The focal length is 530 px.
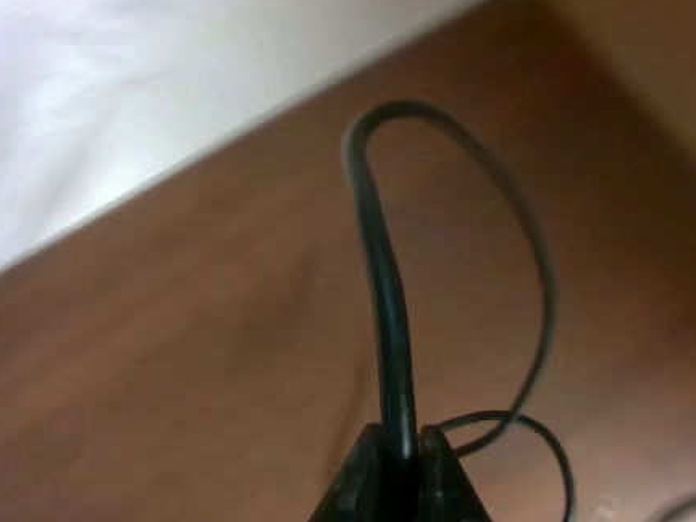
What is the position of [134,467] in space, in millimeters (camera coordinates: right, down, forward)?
(-185, 181, 474)

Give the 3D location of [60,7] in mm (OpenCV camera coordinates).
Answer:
(-183, -162, 356)

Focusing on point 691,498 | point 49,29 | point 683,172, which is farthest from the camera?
point 683,172

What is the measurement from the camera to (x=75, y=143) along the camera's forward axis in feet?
1.488

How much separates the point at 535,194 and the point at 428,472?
0.476 metres

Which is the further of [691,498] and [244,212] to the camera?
[244,212]

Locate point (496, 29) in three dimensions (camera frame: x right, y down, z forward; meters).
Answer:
(0.165, -0.256, 0.569)

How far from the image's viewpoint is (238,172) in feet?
1.808

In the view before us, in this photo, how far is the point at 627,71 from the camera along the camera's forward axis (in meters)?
0.524

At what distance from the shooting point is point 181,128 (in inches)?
19.75

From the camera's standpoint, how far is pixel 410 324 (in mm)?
481

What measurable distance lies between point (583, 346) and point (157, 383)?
15.32 inches

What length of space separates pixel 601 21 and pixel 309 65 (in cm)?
30.8

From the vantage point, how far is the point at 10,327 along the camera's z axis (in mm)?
529

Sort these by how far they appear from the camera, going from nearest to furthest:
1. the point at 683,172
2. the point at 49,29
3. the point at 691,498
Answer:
the point at 49,29, the point at 691,498, the point at 683,172

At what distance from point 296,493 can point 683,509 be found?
1.068ft

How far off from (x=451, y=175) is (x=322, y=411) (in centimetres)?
25.9

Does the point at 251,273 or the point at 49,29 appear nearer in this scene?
the point at 49,29

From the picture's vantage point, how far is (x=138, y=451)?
0.478 metres

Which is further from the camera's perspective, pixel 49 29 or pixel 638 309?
pixel 638 309

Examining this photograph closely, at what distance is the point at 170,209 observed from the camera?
21.57 inches

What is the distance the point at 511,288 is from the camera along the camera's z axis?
47.9cm

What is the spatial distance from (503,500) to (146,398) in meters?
0.327
